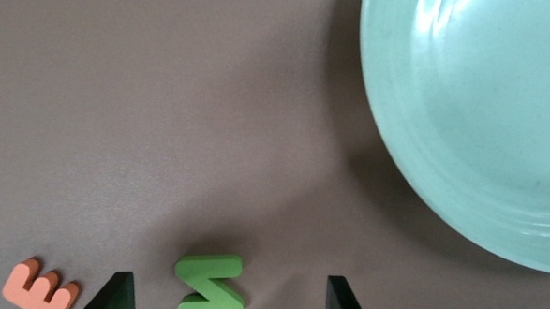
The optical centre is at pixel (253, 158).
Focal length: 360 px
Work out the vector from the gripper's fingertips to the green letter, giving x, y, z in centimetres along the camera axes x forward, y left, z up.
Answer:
(1.0, 0.8, -0.7)
